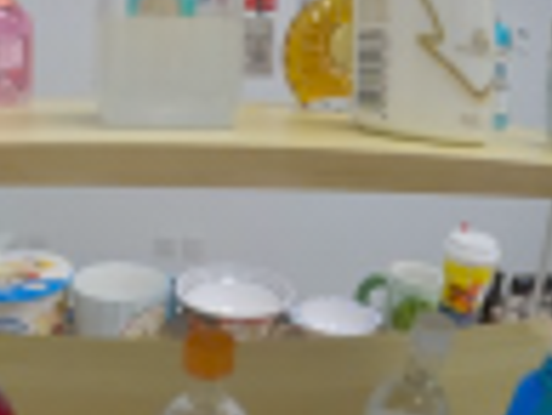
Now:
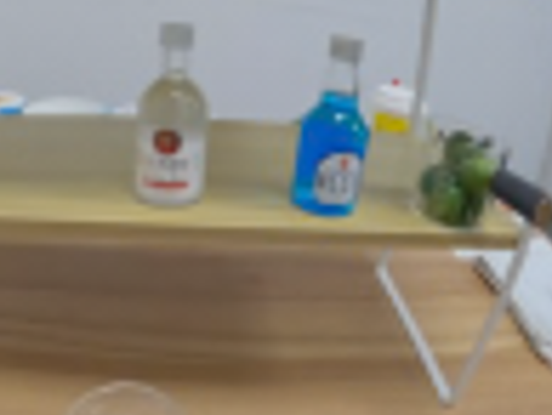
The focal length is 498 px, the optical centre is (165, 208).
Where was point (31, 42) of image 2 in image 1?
hidden
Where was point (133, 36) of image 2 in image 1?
hidden
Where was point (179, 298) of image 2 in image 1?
out of view
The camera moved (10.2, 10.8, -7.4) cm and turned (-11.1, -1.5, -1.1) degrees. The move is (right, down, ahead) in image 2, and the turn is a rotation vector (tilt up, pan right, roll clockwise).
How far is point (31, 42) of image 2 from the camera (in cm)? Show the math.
Match in image 1: hidden, so can't triangulate
Depth ~ 200.3 cm
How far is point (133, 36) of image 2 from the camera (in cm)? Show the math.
Match in image 1: hidden, so can't triangulate
Depth ~ 199.0 cm
